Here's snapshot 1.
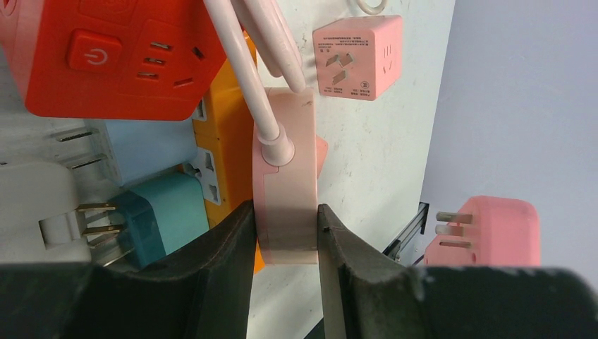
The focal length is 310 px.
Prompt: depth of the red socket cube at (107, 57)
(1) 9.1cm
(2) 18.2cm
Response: 1

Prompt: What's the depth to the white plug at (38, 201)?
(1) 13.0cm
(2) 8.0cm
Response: 1

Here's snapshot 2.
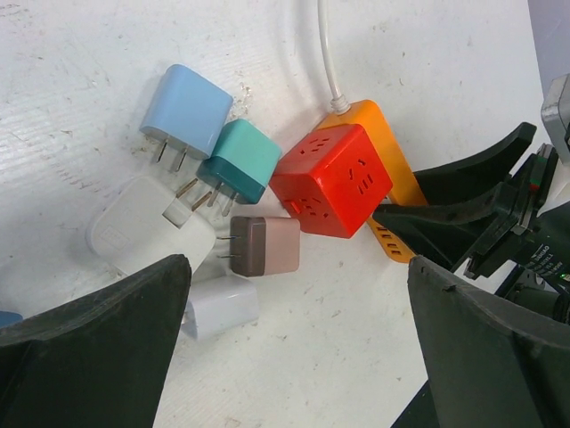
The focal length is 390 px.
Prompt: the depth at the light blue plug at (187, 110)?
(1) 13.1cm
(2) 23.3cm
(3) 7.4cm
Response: 2

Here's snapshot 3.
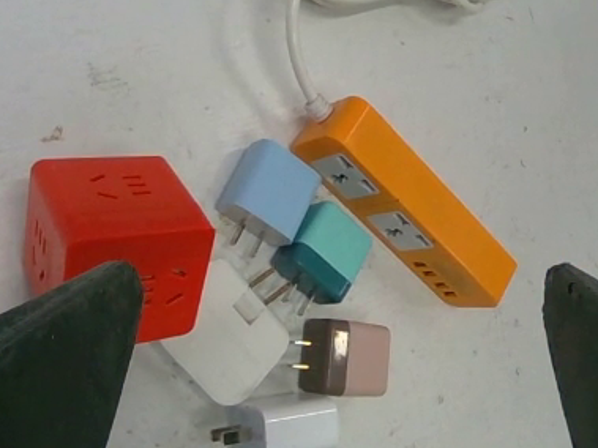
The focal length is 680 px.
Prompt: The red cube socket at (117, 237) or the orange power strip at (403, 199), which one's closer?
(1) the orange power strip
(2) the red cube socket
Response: 2

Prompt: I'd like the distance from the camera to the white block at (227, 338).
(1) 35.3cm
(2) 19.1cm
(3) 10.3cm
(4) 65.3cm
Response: 1

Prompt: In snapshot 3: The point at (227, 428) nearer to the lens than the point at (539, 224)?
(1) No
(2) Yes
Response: 2

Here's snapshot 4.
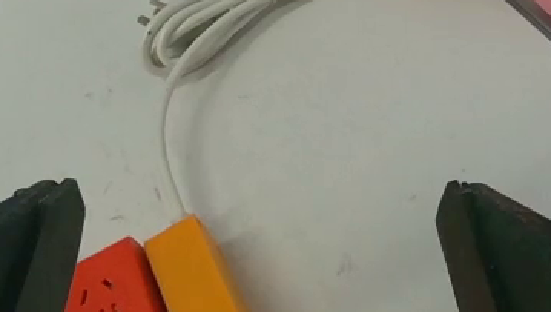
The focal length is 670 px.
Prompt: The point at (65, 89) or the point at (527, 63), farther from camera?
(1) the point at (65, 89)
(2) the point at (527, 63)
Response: 1

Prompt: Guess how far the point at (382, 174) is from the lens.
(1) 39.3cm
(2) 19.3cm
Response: 1

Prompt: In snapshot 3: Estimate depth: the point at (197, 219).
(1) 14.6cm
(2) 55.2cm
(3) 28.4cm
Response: 3

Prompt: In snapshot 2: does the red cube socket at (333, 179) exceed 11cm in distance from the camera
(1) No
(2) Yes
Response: 2

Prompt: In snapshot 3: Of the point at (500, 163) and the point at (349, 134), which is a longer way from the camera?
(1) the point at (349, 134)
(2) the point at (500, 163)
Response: 2

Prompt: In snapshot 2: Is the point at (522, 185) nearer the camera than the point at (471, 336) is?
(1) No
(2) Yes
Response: 1

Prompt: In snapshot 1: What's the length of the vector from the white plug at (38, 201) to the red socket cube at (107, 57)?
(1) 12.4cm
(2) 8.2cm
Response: 2

